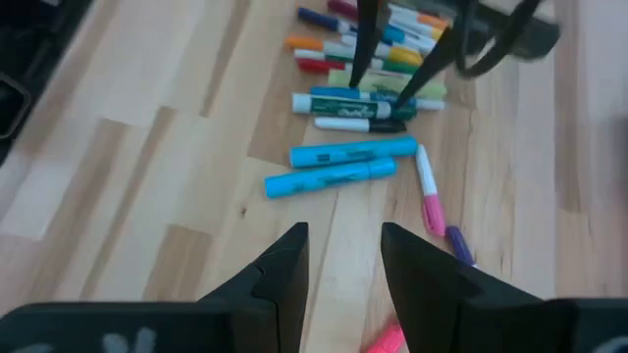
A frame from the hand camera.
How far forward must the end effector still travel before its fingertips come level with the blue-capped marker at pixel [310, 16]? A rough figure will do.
28 cm
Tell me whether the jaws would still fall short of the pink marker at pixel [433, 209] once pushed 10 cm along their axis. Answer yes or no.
yes
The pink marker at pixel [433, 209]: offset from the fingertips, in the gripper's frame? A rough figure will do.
10 cm right, 7 cm down, 17 cm forward
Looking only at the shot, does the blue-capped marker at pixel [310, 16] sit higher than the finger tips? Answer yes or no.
yes
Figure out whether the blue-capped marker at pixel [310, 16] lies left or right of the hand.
left
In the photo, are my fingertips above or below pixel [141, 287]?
above
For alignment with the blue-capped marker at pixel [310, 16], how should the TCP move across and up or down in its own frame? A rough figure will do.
2 cm left, 10 cm up
